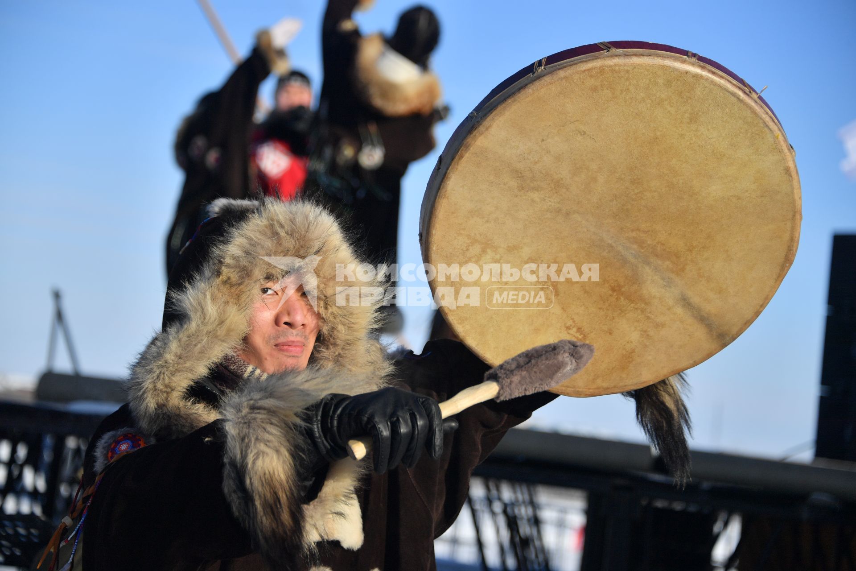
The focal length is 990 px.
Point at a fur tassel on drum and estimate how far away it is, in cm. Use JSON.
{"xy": [666, 422], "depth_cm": 134.6}
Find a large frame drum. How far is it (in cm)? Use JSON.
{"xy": [615, 211], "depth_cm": 125.1}
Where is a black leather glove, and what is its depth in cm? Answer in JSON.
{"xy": [380, 423], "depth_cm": 96.0}
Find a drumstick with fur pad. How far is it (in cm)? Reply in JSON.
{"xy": [510, 380], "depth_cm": 113.4}
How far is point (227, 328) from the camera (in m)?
1.25
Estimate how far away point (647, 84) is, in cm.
118.3
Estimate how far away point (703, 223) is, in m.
1.24
